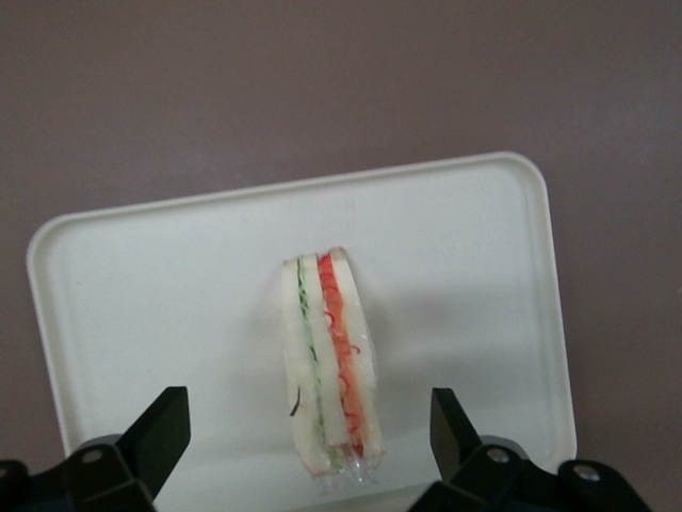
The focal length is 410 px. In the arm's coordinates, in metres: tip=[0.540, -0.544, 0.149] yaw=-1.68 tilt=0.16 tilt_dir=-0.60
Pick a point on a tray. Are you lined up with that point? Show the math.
Tray: at (155, 293)
Where the gripper would land: (312, 342)
Error right in the picture ≈ -0.114 m
Error up in the picture ≈ 0.027 m
Picture right, in the arm's axes = (cos(yaw), sin(yaw)) = (cos(-1.68), sin(-1.68)) = (-0.109, -0.994)
Picture up, in the arm's axes = (-sin(yaw), cos(yaw)) = (0.994, -0.109)
Move = error right × picture right + error up × picture up = -0.114 × (-0.109, -0.994) + 0.027 × (0.994, -0.109) = (0.039, 0.110) m
Target = tip + move = (0.540, -0.544) + (0.039, 0.110) = (0.579, -0.434) m
Distance to move = √(0.039² + 0.110²) = 0.117 m
Lined up (within 0.02 m)? 0.117 ≥ 0.02, so no
